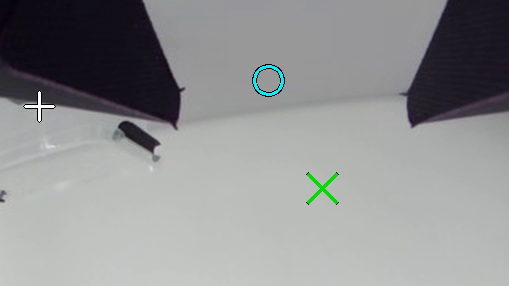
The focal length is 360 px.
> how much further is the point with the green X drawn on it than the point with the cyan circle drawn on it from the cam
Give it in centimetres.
10.3 centimeters, approximately.
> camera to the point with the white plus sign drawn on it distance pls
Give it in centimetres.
Maybe 34.4 centimeters.
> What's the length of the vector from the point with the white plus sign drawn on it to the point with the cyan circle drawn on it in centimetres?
About 43.0 centimeters.
